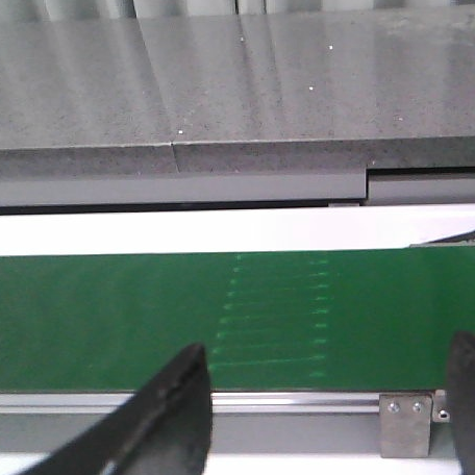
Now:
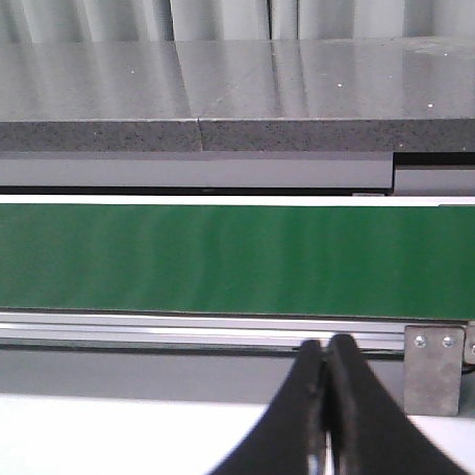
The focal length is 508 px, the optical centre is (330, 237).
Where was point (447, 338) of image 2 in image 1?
[417, 404]
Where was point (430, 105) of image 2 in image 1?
[401, 119]
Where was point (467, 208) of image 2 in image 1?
[435, 249]
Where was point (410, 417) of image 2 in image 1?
[387, 460]
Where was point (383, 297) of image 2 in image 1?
[359, 362]
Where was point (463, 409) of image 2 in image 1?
[433, 450]
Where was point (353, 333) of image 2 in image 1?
[332, 400]
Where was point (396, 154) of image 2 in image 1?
[368, 170]
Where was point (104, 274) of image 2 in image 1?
[98, 343]
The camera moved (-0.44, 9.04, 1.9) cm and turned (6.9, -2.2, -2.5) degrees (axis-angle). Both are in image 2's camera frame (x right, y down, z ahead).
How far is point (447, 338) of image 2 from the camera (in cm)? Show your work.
In image 1: (417, 404)
Lens distortion: small
Without the rotation = (417, 404) rotated by (-6.9, 2.2, 2.5) degrees = (433, 481)
Parallax in y = 481 - 338 = 143 px
Pixels from centre = 481 - 237 = 244 px
Depth = (focal length * move down - pixels from centre * move ahead) / parallax = (508 * 9.04 - 244 * 1.9) / 143 = (4592.32 - 463.6) / 143 = 4128.72 / 143 = 28.9 cm
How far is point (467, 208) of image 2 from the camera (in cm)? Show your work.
In image 1: (435, 249)
Lens distortion: small
Without the rotation = (435, 249) rotated by (-6.9, 2.2, 2.5) degrees = (455, 316)
Parallax in y = 316 - 208 = 108 px
Pixels from centre = 316 - 237 = 79 px
Depth = (focal length * move down - pixels from centre * move ahead) / parallax = (508 * 9.04 - 79 * 1.9) / 108 = (4592.32 - 150.1) / 108 = 4442.22 / 108 = 41.1 cm
